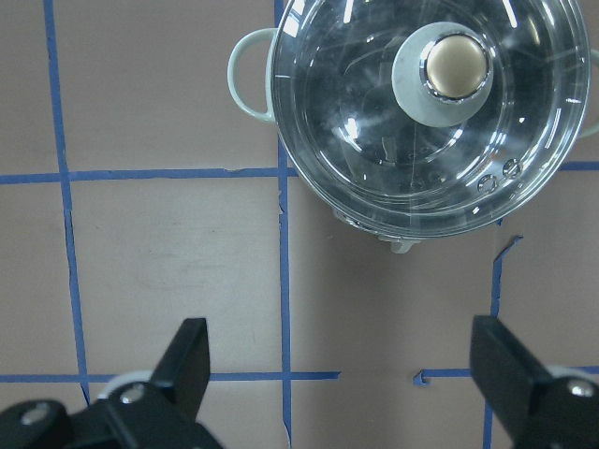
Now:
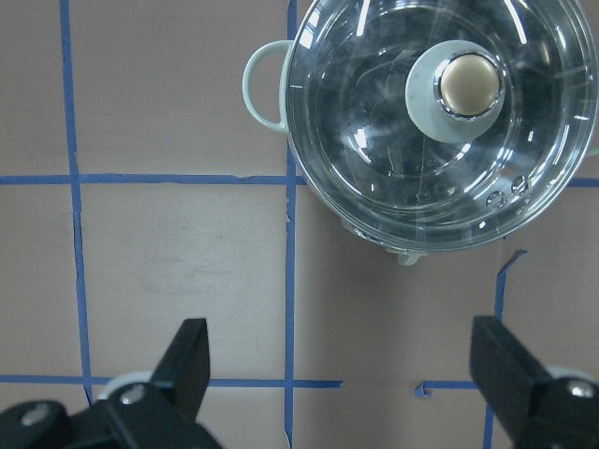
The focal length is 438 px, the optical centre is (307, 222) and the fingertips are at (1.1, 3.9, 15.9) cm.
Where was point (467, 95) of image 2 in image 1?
[454, 77]
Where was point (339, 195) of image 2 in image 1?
[330, 185]
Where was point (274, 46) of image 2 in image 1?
[258, 34]
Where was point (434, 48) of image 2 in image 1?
[420, 30]
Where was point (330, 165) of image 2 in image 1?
[321, 154]
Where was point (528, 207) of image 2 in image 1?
[521, 190]
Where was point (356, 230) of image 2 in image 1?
[348, 219]
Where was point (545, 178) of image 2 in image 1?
[537, 161]
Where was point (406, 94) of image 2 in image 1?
[393, 78]
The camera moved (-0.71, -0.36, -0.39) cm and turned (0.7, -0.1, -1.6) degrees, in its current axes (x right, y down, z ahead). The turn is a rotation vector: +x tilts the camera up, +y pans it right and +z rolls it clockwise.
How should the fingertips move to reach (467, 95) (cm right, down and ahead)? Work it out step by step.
In image 1: (454, 77)
Lens distortion: small
With the camera's turn undone = (454, 77) rotated by (-0.7, 0.1, 1.6) degrees = (458, 87)
Disparity in x = 458 - 467 = -9 px, too small to triangulate
Estimated depth ~ 27.5 cm
Right of the camera = (x - centre x) * depth / focal length = (467 - 307) * 27.5 / 438 = 10.0 cm
Down from the camera = (y - centre y) * depth / focal length = (95 - 222) * 27.5 / 438 = -8.0 cm
Offset = (right, down, depth) - fingertips = (10.0, -8.0, 27.5) - (1.1, 3.9, 15.9) = (8.9, -11.9, 11.6) cm
Between the fingers? no
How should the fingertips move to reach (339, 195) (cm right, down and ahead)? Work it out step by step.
In image 1: (330, 185)
Lens distortion: small
With the camera's turn undone = (330, 185) rotated by (-0.7, 0.1, 1.6) degrees = (332, 191)
Disparity in x = 332 - 339 = -7 px, too small to triangulate
Estimated depth ~ 35.0 cm
Right of the camera = (x - centre x) * depth / focal length = (339 - 307) * 35.0 / 438 = 2.6 cm
Down from the camera = (y - centre y) * depth / focal length = (195 - 222) * 35.0 / 438 = -2.2 cm
Offset = (right, down, depth) - fingertips = (2.6, -2.2, 35.0) - (1.1, 3.9, 15.9) = (1.5, -6.1, 19.1) cm
Between the fingers? no
